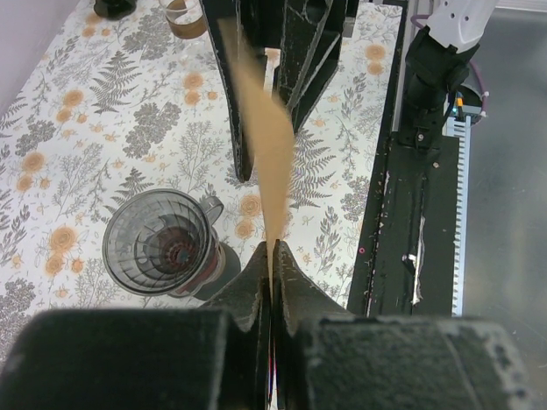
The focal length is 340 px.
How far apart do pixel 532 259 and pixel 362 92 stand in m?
0.382

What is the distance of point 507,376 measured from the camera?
30mm

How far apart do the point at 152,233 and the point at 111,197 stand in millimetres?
256

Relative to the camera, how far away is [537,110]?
1.906ft

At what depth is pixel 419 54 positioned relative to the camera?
0.493 metres

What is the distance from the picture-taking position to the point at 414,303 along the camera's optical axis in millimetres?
480

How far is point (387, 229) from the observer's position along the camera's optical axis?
0.524 meters

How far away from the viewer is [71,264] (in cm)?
54.5

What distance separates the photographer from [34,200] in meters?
0.592

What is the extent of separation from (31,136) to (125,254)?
46.2 cm

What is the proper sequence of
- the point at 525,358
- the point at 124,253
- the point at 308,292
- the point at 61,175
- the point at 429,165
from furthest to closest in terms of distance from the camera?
the point at 61,175
the point at 429,165
the point at 525,358
the point at 124,253
the point at 308,292

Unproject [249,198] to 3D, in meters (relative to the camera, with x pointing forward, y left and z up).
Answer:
(0.564, 0.039, 0.011)

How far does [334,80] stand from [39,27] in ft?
2.019

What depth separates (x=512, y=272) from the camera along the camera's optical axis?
0.486 m

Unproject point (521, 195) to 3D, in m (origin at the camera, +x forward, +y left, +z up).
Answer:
(0.528, -0.387, 0.014)

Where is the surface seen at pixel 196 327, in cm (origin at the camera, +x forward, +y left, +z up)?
(3.3, 0.7, -1.2)

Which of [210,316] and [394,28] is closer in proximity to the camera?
[210,316]

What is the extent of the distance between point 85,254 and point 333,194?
41.0 cm

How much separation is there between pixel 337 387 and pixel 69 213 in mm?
650

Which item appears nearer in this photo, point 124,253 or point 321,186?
point 124,253

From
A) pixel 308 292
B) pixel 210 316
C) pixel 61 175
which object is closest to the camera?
pixel 210 316

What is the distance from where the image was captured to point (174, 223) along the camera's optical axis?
379mm

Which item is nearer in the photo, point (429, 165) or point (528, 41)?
point (429, 165)
